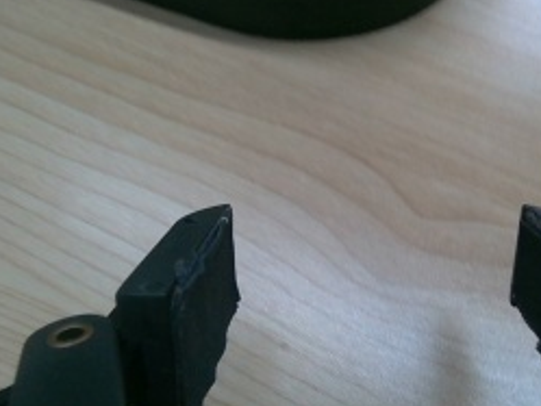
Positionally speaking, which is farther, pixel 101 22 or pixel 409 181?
pixel 101 22

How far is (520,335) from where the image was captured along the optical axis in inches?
4.83

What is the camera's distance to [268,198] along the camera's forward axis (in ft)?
0.501

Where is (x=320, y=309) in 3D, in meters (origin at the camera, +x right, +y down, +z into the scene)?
(0.014, 0.030, 0.133)

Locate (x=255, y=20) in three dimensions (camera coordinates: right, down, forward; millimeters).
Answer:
(-5, -69, 181)

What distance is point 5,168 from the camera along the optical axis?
169 millimetres

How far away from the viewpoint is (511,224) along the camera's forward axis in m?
0.139

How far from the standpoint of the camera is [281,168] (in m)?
0.158

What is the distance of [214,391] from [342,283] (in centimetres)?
4.5

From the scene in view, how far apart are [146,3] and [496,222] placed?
6.41 inches

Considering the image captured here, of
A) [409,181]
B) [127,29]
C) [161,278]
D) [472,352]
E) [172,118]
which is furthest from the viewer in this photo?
[127,29]

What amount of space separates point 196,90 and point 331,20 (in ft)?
0.184

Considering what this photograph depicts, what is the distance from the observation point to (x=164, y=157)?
16.4 centimetres

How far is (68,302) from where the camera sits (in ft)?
0.469

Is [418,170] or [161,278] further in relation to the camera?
[418,170]

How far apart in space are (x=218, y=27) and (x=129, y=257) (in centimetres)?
9.9

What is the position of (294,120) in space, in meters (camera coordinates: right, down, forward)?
(0.009, -0.029, 0.167)

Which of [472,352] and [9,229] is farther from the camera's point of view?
[9,229]

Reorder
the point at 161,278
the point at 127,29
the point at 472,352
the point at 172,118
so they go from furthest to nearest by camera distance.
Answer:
the point at 127,29
the point at 172,118
the point at 472,352
the point at 161,278

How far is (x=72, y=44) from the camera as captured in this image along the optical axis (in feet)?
0.641

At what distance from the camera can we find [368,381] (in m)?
0.123

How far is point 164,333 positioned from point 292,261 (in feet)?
0.249

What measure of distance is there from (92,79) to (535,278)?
16.5 centimetres
